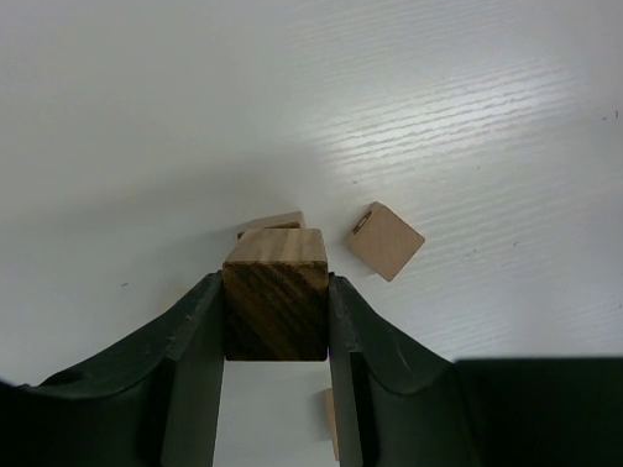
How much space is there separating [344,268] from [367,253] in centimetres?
3.4

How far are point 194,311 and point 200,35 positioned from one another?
0.21m

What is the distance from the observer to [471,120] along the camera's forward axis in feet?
0.90

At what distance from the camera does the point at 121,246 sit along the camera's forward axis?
0.928 feet

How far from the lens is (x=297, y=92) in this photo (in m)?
0.27

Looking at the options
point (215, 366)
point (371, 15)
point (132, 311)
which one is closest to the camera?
point (215, 366)

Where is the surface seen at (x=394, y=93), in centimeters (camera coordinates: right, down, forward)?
(4.7, -7.9, 27.2)

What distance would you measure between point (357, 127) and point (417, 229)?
0.222ft

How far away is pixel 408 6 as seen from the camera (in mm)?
266

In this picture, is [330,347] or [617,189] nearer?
[330,347]

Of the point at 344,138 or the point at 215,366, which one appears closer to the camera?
the point at 215,366

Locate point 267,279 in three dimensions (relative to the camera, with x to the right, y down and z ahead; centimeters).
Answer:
(-1.2, 1.3, 13.3)

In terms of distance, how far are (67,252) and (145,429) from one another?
0.25 m

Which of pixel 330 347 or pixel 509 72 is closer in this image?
pixel 330 347

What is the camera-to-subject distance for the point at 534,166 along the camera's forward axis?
0.28 meters

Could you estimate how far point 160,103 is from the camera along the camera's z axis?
272mm

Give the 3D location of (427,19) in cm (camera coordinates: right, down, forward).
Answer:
(6.4, -11.9, 26.7)

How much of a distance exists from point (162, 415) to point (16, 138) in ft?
0.85

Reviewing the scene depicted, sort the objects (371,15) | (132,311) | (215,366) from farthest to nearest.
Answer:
1. (132,311)
2. (371,15)
3. (215,366)

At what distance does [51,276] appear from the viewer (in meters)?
0.28

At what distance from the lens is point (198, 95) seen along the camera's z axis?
0.892ft

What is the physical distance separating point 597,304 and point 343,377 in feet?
0.81

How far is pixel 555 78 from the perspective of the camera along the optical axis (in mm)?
272
